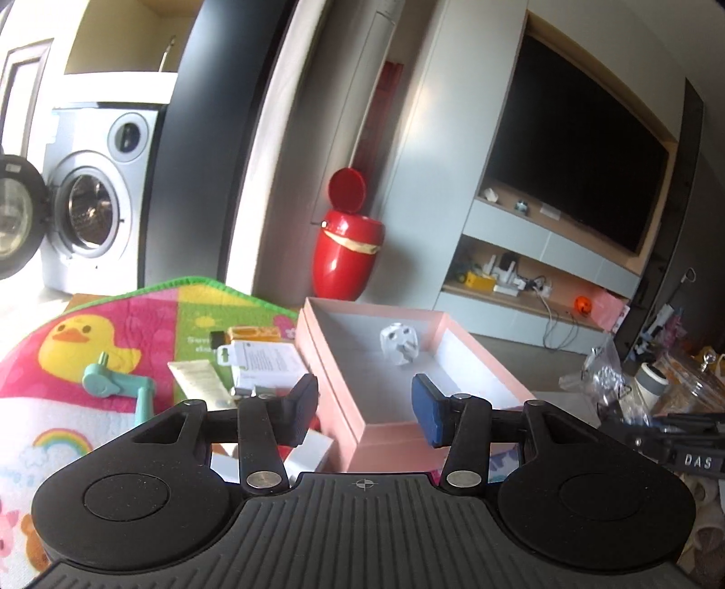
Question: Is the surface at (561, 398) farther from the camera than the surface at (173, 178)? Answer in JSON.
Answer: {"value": false}

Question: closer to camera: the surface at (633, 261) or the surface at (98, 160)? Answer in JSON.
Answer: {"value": "surface at (98, 160)"}

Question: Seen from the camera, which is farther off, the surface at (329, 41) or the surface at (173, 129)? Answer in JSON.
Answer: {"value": "surface at (329, 41)"}

